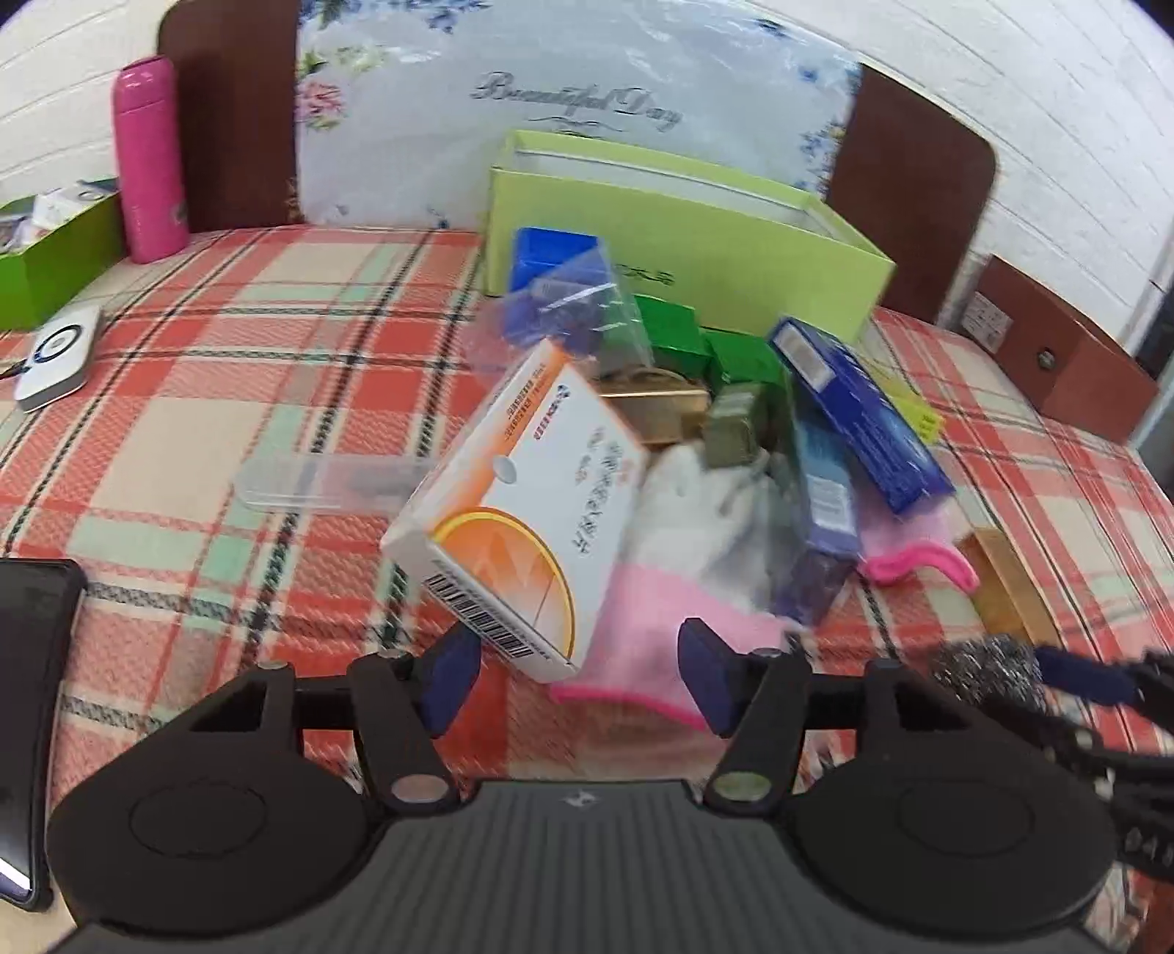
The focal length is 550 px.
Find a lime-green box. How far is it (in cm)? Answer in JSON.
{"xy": [735, 246], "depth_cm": 31.4}
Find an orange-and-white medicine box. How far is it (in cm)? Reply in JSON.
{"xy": [515, 525], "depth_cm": 15.5}
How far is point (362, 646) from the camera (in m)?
0.172
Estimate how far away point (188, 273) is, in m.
0.325
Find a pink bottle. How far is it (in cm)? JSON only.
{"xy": [152, 207], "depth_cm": 32.2}
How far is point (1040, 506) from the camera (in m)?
0.322
